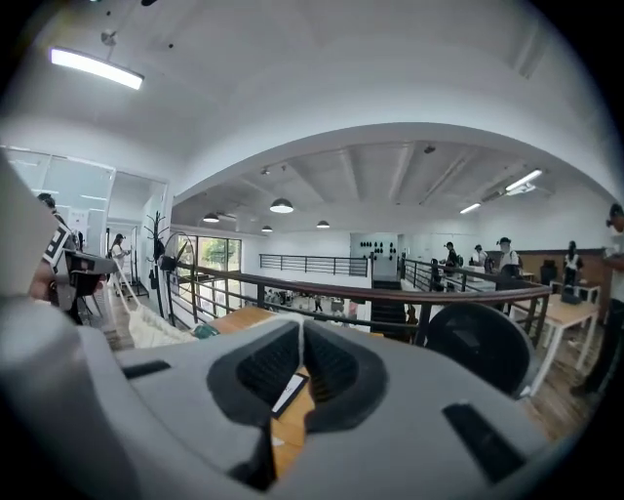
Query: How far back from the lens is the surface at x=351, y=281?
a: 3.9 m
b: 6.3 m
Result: b: 6.3 m
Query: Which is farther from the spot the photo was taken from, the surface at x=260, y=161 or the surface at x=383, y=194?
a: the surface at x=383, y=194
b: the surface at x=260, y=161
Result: a: the surface at x=383, y=194
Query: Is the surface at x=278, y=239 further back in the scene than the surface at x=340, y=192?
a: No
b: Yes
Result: b: Yes
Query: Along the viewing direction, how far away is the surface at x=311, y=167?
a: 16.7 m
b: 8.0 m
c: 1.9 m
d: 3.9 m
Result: d: 3.9 m
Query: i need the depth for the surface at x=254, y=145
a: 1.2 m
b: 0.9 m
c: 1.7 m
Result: a: 1.2 m
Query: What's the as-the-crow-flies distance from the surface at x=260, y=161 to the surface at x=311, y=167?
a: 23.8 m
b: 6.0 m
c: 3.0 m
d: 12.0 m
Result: c: 3.0 m
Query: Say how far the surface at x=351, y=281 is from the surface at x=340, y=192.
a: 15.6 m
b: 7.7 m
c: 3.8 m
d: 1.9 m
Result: c: 3.8 m
